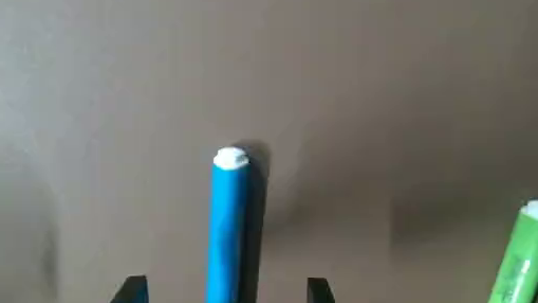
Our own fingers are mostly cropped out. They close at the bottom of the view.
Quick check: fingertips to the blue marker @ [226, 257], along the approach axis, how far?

2.8cm

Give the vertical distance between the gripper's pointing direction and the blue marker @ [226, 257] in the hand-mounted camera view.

0.2cm up

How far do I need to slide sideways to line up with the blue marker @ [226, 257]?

0.3cm left

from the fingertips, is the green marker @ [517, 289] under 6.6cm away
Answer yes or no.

No

